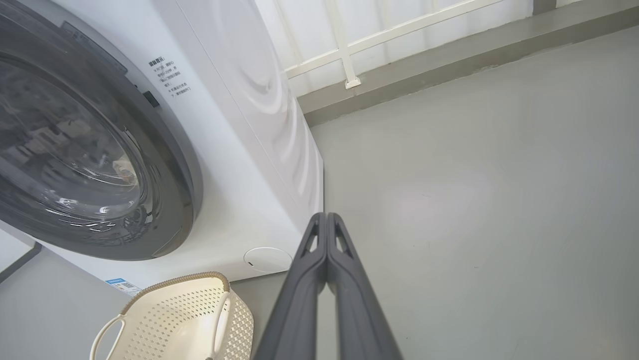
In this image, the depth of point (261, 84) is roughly 46.9 centimetres.
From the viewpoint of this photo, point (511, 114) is 70.2 centimetres away.
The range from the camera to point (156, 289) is 52.4 centimetres.
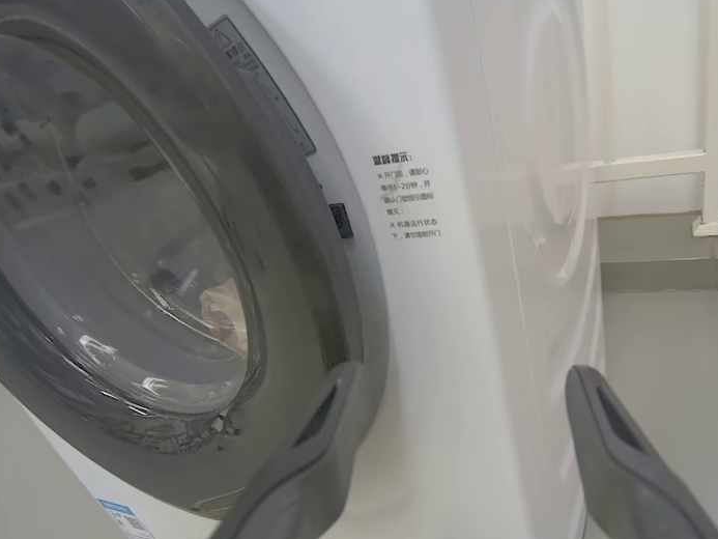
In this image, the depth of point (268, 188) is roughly 25.5 centimetres.
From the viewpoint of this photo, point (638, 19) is 85.6 centimetres away.
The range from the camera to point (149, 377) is 49.7 centimetres.
